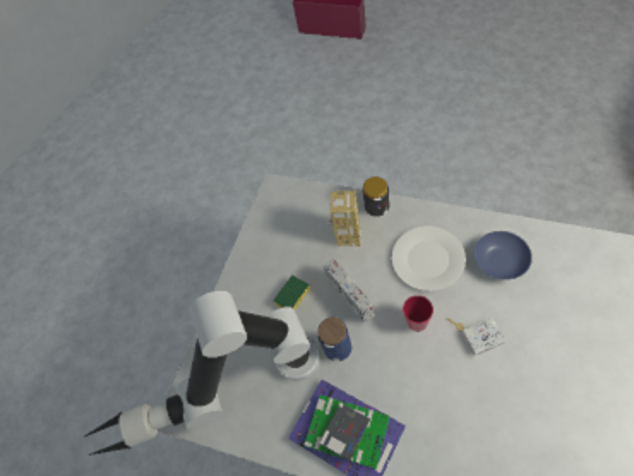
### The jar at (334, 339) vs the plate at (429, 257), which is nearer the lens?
the jar

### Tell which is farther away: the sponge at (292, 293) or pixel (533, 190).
Pixel (533, 190) is the more distant one.

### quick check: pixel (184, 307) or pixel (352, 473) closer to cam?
Pixel (352, 473).

